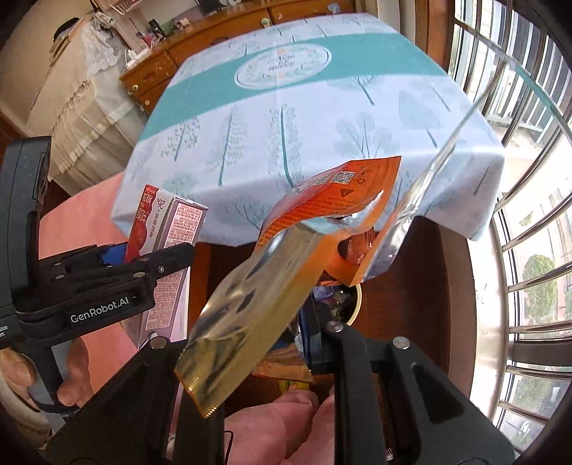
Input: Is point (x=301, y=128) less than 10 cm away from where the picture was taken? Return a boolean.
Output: false
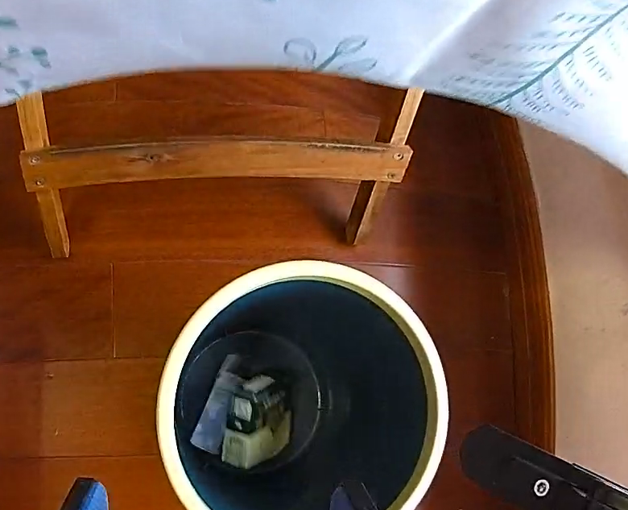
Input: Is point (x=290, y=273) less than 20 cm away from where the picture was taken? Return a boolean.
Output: false
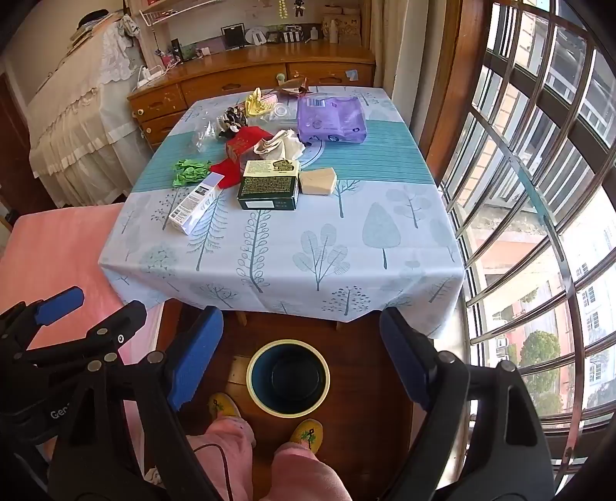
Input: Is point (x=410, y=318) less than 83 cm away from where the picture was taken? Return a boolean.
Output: true
